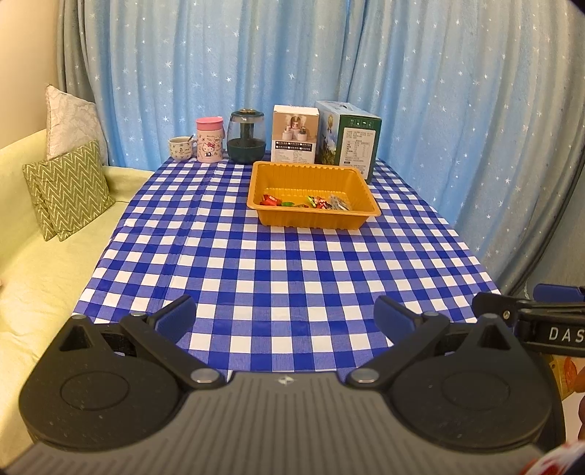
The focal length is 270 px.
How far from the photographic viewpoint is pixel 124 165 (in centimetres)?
129.2

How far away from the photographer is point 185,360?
65 millimetres

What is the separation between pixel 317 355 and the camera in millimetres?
339

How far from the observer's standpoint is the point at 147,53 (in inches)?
37.22

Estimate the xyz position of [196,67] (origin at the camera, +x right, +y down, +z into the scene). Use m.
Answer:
(-0.372, -0.687, 0.953)

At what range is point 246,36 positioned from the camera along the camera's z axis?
0.86m

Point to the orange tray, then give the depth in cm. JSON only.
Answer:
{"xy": [314, 219], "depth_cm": 55.8}

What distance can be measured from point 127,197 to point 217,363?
1231 millimetres

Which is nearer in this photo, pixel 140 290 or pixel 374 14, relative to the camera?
pixel 140 290

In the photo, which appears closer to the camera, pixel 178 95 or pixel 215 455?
pixel 215 455

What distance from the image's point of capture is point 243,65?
3.052 feet

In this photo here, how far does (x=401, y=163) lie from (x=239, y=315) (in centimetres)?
95.1

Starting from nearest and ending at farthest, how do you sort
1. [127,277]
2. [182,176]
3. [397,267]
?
[127,277] < [397,267] < [182,176]

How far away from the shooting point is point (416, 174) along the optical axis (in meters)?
1.05

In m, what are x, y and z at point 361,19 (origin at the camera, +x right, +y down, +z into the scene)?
(0.275, -0.772, 0.746)

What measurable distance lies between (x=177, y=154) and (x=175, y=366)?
0.88 meters

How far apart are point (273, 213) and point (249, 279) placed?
15.2 centimetres

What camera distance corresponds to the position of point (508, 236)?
99.2 cm
